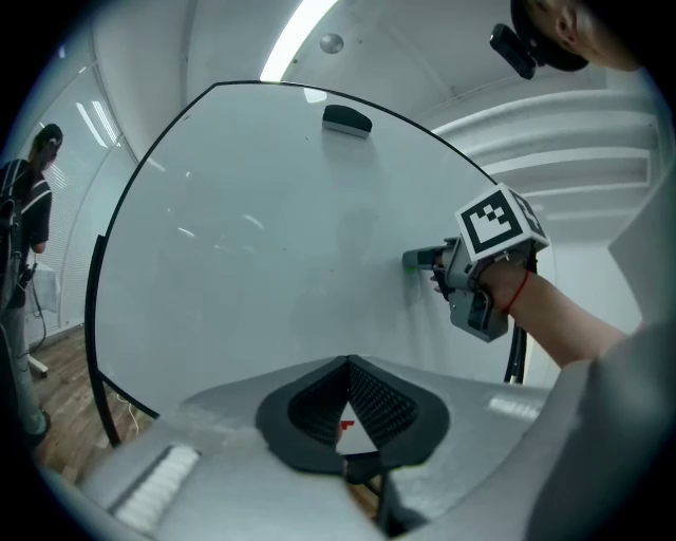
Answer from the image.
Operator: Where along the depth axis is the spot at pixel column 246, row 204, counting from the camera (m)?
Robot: roughly 0.24m
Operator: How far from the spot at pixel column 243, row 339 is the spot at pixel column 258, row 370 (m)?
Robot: roughly 0.05m
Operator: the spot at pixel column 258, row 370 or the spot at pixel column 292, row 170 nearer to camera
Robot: the spot at pixel column 258, row 370
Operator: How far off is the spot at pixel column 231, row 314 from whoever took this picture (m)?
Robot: roughly 0.21m
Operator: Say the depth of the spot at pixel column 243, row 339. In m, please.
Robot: roughly 0.21m
